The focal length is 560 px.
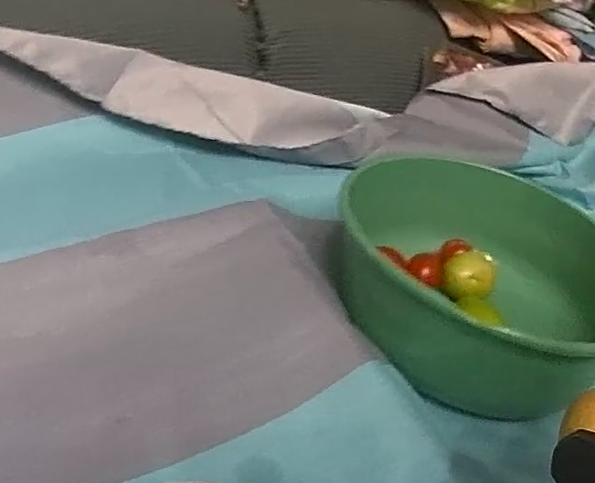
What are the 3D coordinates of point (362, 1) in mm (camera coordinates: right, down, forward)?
(93, -311, 678)

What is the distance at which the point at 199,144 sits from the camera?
0.547 metres

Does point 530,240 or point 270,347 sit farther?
point 530,240

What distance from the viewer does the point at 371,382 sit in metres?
0.272

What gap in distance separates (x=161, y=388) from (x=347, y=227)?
13.1 cm

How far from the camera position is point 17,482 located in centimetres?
21.9

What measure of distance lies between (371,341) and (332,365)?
0.122 feet

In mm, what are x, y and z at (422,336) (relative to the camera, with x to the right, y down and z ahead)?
(64, 45, 279)

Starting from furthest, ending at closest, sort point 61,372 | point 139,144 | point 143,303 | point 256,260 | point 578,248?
point 139,144
point 578,248
point 256,260
point 143,303
point 61,372

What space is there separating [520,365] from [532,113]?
0.514 meters

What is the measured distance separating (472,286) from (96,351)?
24.6cm

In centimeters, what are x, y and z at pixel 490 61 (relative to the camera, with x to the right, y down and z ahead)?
(25.9, -24.9, 69.9)

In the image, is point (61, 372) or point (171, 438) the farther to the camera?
point (61, 372)

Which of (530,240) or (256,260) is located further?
(530,240)

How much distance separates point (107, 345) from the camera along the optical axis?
11.69 inches

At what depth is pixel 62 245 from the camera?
337mm

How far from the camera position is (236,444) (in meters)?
0.254

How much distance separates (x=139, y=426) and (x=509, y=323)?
0.263m

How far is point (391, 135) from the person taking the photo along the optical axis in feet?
1.843

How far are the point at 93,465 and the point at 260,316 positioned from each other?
0.125 meters

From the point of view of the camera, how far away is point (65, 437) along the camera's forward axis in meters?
0.245

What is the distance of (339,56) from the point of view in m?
0.668

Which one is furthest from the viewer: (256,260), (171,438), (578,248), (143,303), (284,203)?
(284,203)
